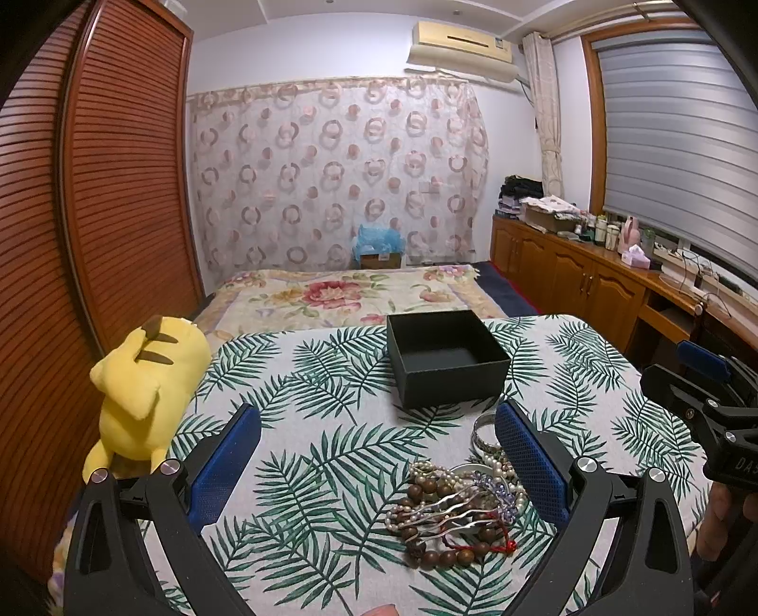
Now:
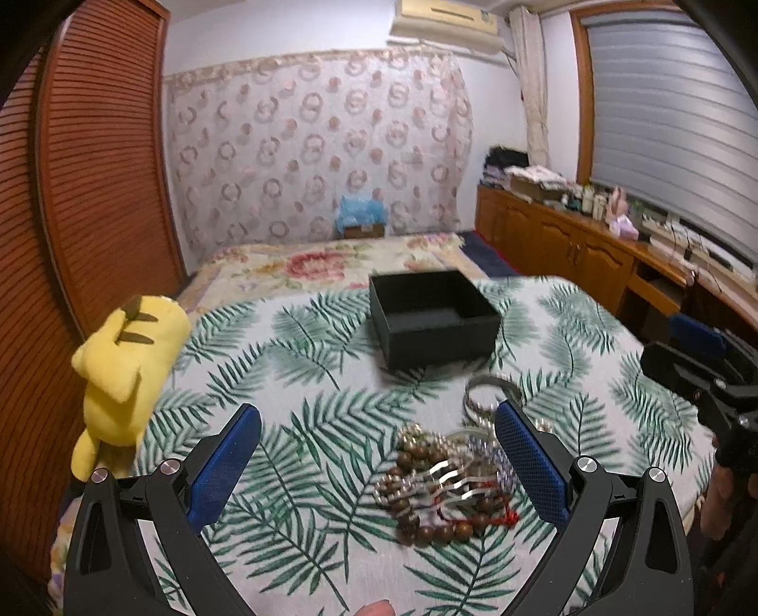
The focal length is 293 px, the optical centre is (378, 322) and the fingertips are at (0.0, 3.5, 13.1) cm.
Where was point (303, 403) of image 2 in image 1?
[322, 436]
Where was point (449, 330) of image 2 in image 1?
[461, 371]
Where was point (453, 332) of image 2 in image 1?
[465, 373]
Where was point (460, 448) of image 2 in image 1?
[466, 482]
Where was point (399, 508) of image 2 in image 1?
[407, 535]
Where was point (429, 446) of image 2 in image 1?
[438, 479]
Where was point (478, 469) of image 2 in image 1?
[482, 501]
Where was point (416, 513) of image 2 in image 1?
[423, 540]
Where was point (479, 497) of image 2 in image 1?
[481, 527]
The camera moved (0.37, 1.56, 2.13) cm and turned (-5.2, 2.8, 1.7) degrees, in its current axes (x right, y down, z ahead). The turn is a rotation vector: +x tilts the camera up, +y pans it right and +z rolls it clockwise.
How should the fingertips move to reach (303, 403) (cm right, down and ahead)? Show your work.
Match in image 1: (322, 436)
Lens distortion: small
With the camera's turn undone = (322, 436) rotated by (5.2, -2.8, -1.7) degrees = (312, 409)
Parallax in x = 312 - 303 = 9 px, too small to triangulate
Depth by eye: about 27.5 cm
Right of the camera: about -7.4 cm
Down from the camera: about 8.0 cm
From the fingertips = (right, down, depth) - fingertips = (-7.4, 8.0, 27.5) - (0.0, 3.5, 13.1) = (-7.4, 4.5, 14.4) cm
Would the fingertips close on that exact spot? no
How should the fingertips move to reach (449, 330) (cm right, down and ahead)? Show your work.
Match in image 1: (461, 371)
Lens distortion: too large to triangulate
Depth by eye: about 28.9 cm
Right of the camera = (x - centre x) * depth / focal length = (449 - 378) * 28.9 / 293 = 7.0 cm
Down from the camera = (y - centre y) * depth / focal length = (330 - 322) * 28.9 / 293 = 0.8 cm
From the fingertips = (right, down, depth) - fingertips = (7.0, 0.8, 28.9) - (0.0, 3.5, 13.1) = (7.0, -2.7, 15.8) cm
Would the fingertips close on that exact spot? no
